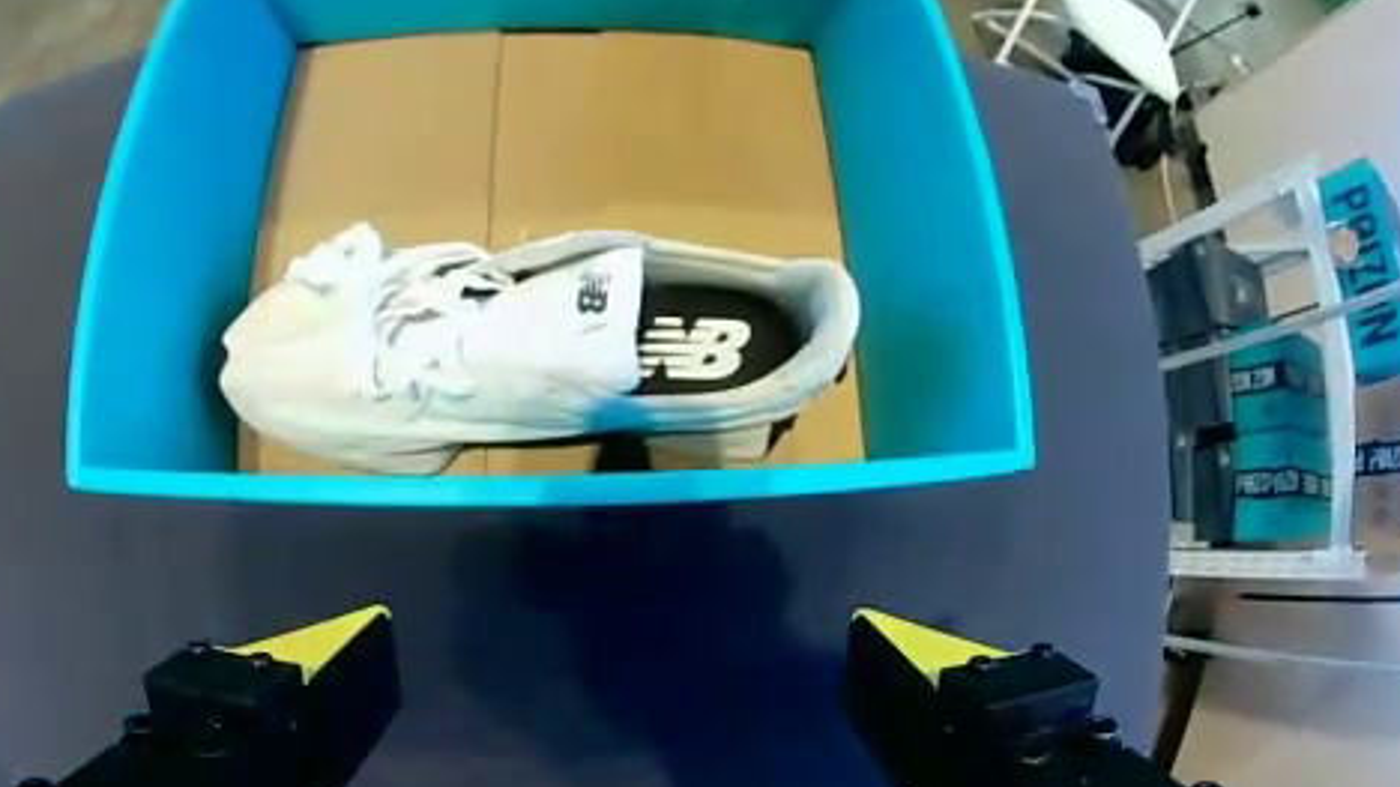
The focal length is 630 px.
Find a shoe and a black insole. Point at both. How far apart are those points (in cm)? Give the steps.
Shoe: pixel (387, 360), depth ≈ 23.5 cm
Black insole: pixel (707, 342), depth ≈ 28.8 cm
Gap across the image ≈ 13.1 cm
Depth gap = 28.8 − 23.5 = 5.3 cm
Total distance = √(gap across the image² + depth gap²) = √(13.1² + 5.3²) = 14.1 cm
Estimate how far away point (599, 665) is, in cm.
31.2
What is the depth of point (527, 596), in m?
0.314
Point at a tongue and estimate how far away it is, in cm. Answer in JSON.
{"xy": [560, 321], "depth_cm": 21.7}
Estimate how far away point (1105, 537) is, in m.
0.358
